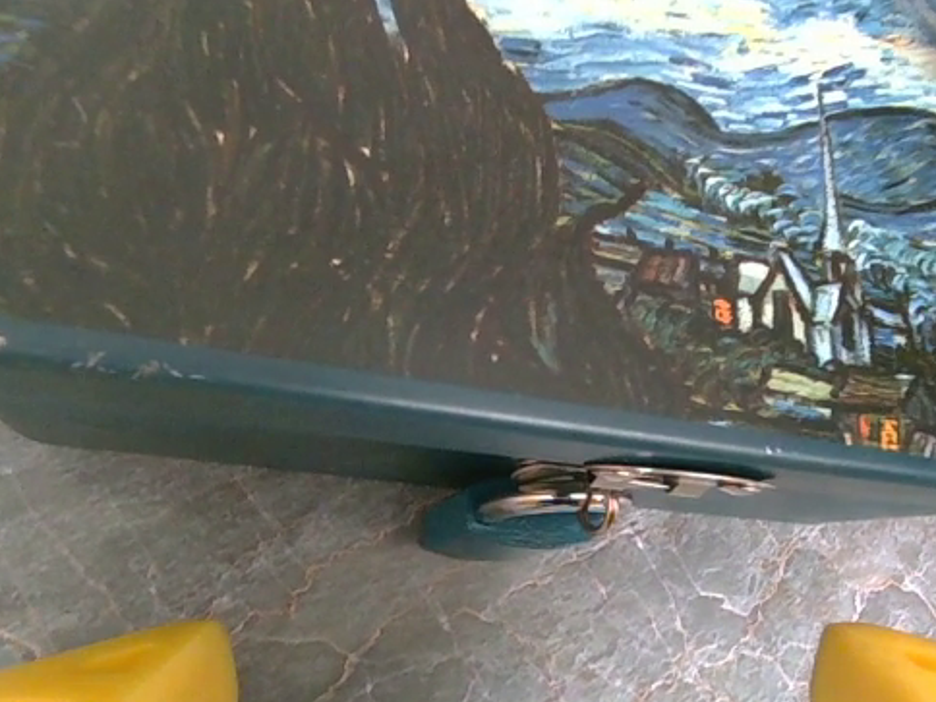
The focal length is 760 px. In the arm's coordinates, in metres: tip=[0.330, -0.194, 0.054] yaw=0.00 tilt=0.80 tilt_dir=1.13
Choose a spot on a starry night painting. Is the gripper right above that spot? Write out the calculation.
Starry night painting: pixel (635, 161)
Spot straight below the gripper: (425, 635)
Gap right in the picture ≈ -0.001 m
Gap up in the picture ≈ 0.050 m
Picture right, in the arm's axes = (cos(yaw), sin(yaw)) = (cos(0.00), sin(0.00)) = (1.000, 0.000)
Picture up, in the arm's axes = (-sin(yaw), cos(yaw)) = (0.000, 1.000)
Move = gap right * picture right + gap up * picture up = -0.001 * (1.000, 0.000) + 0.050 * (0.000, 1.000) = (-0.001, 0.050) m
Goal = tip + move = (0.330, -0.194) + (-0.001, 0.050) = (0.329, -0.144) m
Length of the move = sqrt((-0.001)^2 + 0.050^2) = 0.050 m
Lined up (within 0.02 m)? 0.050 >= 0.02, so no
